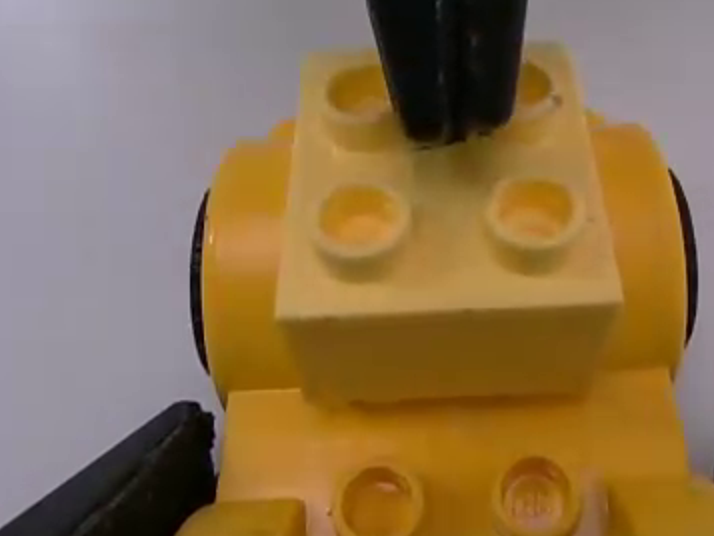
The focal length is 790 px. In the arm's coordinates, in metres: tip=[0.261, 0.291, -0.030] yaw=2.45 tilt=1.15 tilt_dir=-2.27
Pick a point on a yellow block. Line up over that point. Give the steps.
Yellow block: pixel (449, 273)
Going straight down, the gripper lands at: (468, 444)
Offset right in the picture ≈ -0.002 m
Offset up in the picture ≈ 0.005 m
Picture right, in the arm's axes = (cos(yaw), sin(yaw)) = (cos(2.45), sin(2.45)) = (-0.770, 0.638)
Picture up, in the arm's axes = (-sin(yaw), cos(yaw)) = (-0.638, -0.770)
Move = offset right * picture right + offset up * picture up = -0.002 * (-0.770, 0.638) + 0.005 * (-0.638, -0.770) = (-0.002, -0.005) m
Goal = tip + move = (0.261, 0.291) + (-0.002, -0.005) = (0.259, 0.286) m
Length of the move = sqrt((-0.002)^2 + (-0.005)^2) = 0.005 m
Lined up before the move (within 0.02 m)? 0.005 < 0.02, so yes
